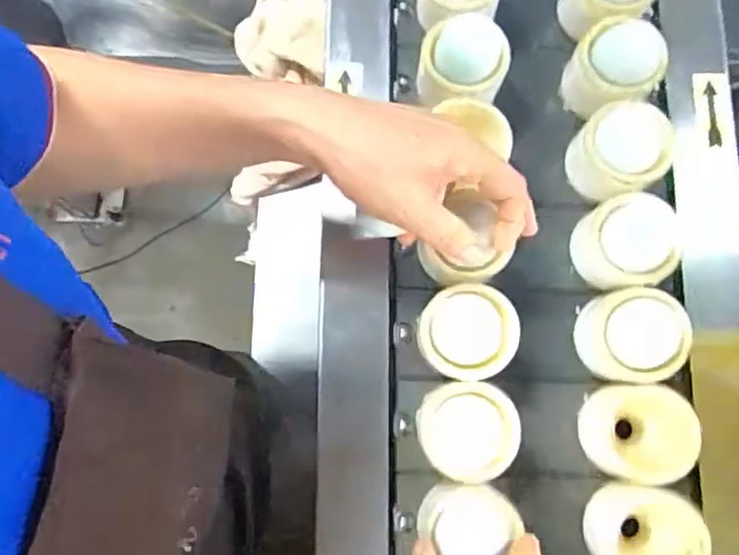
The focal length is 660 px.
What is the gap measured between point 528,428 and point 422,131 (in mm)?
220

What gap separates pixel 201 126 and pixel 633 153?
28.1 cm

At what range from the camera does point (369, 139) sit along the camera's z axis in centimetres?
35.0

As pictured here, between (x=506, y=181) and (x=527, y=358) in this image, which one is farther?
(x=527, y=358)

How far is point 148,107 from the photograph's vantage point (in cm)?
35.7

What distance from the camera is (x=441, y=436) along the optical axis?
41.1 cm

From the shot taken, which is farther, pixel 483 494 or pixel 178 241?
pixel 178 241

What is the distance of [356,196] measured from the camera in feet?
1.182

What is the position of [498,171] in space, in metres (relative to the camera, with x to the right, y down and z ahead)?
(0.074, -0.061, 0.378)

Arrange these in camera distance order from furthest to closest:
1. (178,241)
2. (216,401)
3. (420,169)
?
(178,241) > (420,169) > (216,401)

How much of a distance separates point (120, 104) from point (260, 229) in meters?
0.647

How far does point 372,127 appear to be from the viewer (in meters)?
0.354

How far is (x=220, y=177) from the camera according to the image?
1.440 metres

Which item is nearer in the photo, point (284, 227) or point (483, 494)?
point (483, 494)

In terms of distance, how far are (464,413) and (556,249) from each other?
0.146 metres

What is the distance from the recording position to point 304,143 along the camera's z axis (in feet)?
1.155

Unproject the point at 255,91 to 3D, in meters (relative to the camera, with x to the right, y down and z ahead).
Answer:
(-0.062, -0.101, 0.358)

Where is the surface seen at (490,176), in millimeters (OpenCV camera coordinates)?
(69, -58, 375)

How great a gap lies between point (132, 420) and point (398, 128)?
7.97 inches

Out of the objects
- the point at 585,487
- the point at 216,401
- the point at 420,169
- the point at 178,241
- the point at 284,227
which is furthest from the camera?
the point at 178,241

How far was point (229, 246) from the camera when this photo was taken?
1.534 m

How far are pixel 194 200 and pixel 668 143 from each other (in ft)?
4.050

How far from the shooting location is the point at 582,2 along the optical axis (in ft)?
1.548
